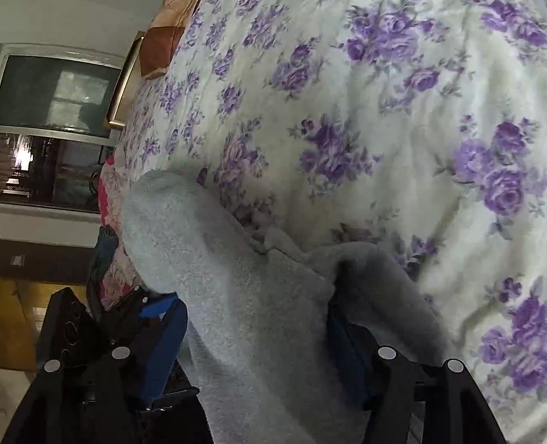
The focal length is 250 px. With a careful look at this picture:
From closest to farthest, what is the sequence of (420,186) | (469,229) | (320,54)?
(469,229), (420,186), (320,54)

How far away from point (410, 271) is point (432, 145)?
0.206 feet

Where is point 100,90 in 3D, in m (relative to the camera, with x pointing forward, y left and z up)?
(1.281, 1.178, 0.957)

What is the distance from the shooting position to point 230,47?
26.7cm

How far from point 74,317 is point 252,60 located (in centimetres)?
31.1

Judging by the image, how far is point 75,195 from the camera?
151.5 centimetres

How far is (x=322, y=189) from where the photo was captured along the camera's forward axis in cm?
15.1

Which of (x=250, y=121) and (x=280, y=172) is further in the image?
(x=250, y=121)

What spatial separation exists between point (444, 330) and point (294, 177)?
0.414ft

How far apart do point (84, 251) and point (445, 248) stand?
6.824 ft

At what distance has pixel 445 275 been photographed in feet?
0.30

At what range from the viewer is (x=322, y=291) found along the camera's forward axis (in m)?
0.11

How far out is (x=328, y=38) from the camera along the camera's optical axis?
0.14m

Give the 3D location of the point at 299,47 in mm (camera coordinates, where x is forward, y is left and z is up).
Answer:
(163, -23, 138)

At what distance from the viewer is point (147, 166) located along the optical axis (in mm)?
443

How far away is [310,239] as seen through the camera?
0.503 feet

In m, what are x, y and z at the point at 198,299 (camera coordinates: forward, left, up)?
(0.148, 0.047, -0.049)

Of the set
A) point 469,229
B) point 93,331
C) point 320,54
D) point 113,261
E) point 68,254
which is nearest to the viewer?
point 469,229

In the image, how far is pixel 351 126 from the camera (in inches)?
5.56

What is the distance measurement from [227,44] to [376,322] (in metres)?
0.35

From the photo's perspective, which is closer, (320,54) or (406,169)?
(406,169)

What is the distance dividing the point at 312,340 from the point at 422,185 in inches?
3.55

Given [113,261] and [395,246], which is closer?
[395,246]
